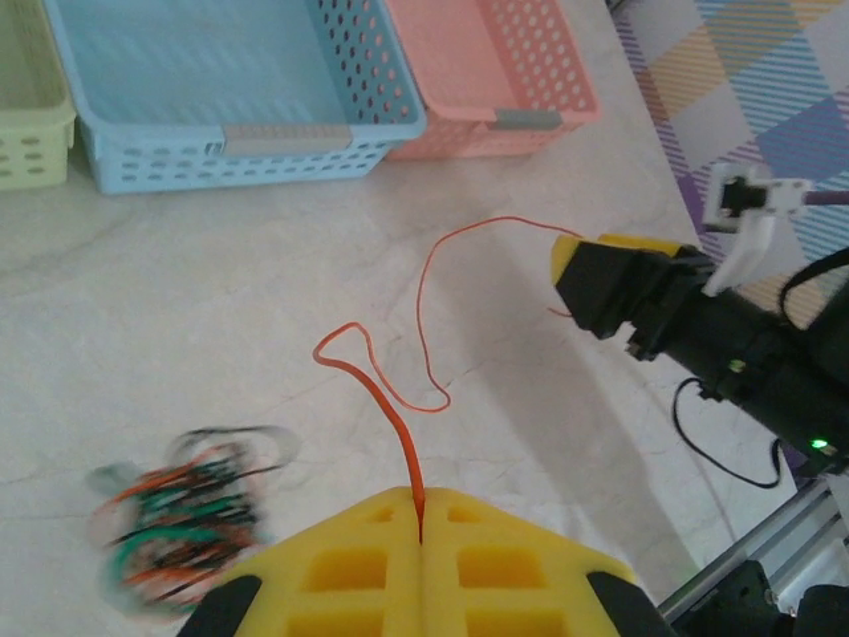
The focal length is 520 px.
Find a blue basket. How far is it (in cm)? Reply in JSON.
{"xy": [202, 93], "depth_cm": 36.8}
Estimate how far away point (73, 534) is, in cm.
26.5
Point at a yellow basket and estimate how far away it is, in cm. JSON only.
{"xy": [43, 80], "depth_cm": 28.6}
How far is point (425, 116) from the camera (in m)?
0.360
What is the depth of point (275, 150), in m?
0.302
